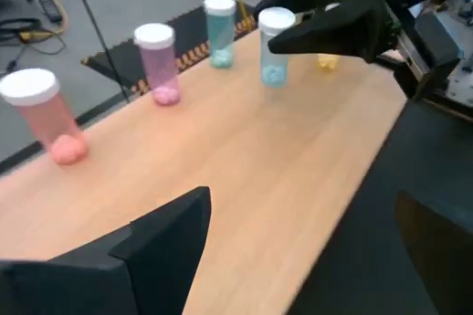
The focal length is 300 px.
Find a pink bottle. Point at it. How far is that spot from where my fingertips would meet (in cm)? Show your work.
Where the fingertips would meet: pixel (303, 205), depth ≈ 11.0 cm
Pink bottle: pixel (29, 86), depth ≈ 16.3 cm
Forward = object depth - fingertip depth = 16.3 - 11.0 = 5.3 cm
Right of the fingertips ≈ -14.8 cm
Down from the fingertips ≈ -5.7 cm
Straight-line distance = √(forward² + right² + down²) = √(5.3² + (-14.8)² + (-5.7)²) = 16.7 cm
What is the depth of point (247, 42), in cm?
33.8
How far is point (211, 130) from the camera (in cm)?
24.1
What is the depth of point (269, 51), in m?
0.233
